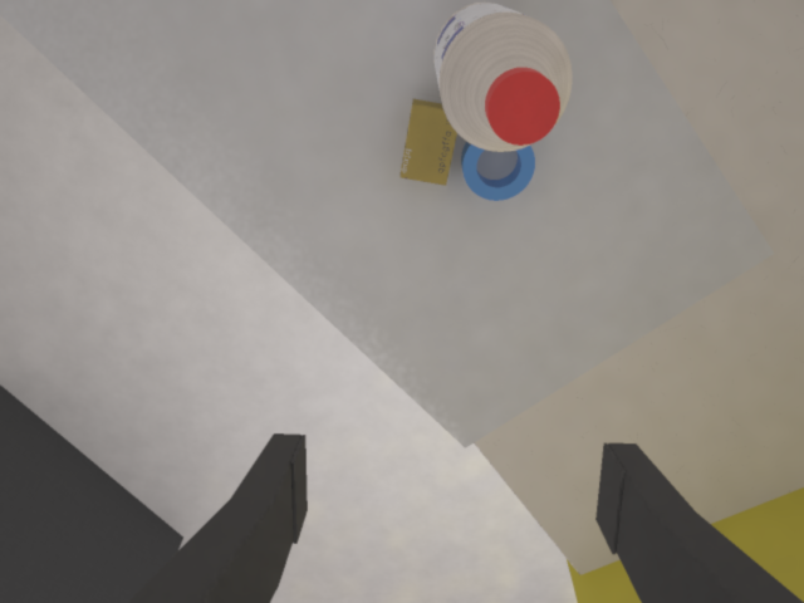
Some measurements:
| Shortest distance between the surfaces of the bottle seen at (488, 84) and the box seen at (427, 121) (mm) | 4 |
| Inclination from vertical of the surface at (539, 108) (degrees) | 90 |
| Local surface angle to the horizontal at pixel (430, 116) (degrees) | 0 |
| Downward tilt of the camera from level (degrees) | 61 |
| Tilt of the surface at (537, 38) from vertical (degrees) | 28 |
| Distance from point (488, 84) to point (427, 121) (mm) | 157 |
